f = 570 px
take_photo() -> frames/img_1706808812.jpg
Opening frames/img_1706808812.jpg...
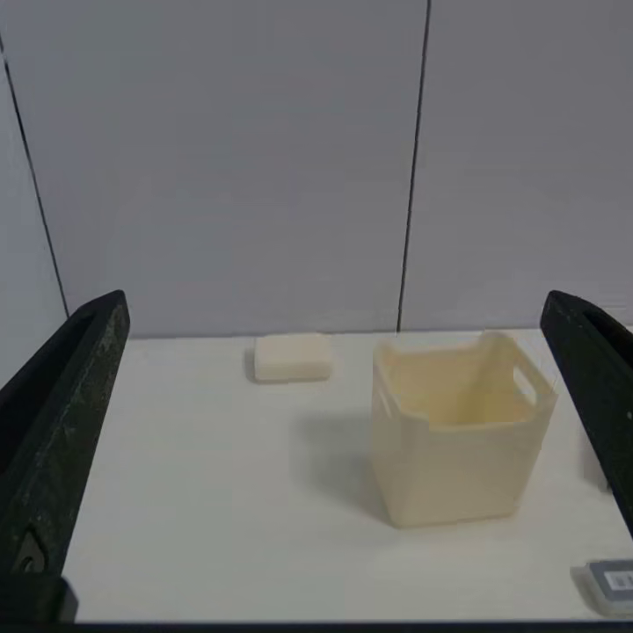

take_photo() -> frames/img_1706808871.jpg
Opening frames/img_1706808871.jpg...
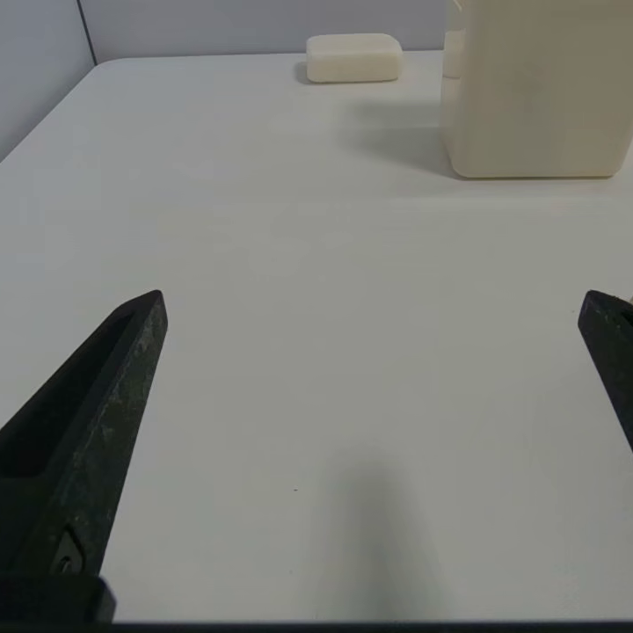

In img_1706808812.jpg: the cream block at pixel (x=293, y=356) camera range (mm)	613
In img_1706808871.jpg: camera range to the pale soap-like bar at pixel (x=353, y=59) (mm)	500
